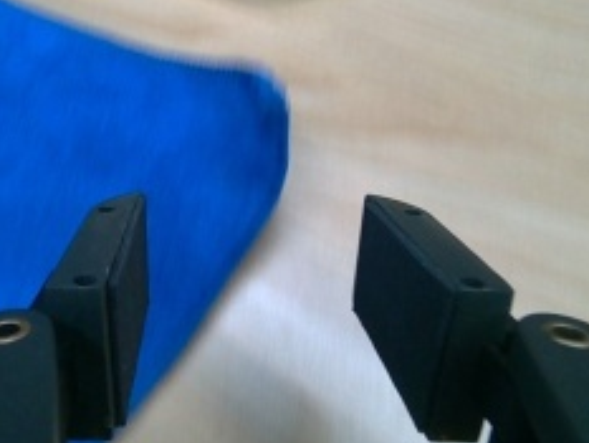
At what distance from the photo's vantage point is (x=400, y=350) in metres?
0.092

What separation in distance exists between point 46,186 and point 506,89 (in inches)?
6.09

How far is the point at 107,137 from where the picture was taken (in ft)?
0.555

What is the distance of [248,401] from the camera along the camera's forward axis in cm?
13.0

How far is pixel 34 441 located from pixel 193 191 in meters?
0.115

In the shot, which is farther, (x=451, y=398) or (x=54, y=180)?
(x=54, y=180)

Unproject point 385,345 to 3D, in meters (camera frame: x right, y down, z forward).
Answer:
(0.015, 0.021, 0.098)

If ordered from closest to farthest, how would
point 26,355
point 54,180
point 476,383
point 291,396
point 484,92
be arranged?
1. point 26,355
2. point 476,383
3. point 291,396
4. point 54,180
5. point 484,92

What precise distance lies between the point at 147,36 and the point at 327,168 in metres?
0.089

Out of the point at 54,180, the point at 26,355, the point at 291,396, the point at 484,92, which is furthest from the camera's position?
the point at 484,92

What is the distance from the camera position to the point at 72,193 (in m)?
0.156

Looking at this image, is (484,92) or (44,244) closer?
(44,244)

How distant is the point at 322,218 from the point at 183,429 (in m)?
0.069

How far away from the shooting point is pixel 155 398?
0.418ft

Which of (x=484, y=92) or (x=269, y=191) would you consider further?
(x=484, y=92)

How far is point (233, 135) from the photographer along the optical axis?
0.567ft

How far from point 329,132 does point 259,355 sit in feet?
0.257

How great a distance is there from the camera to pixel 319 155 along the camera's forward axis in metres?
0.174

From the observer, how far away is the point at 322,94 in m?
0.190

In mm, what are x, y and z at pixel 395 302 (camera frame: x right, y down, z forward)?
(16, 13, 94)

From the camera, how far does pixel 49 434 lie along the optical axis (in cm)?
5.0

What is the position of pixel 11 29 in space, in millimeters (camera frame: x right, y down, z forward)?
(-108, -74, 196)

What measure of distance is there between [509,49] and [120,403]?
190 millimetres
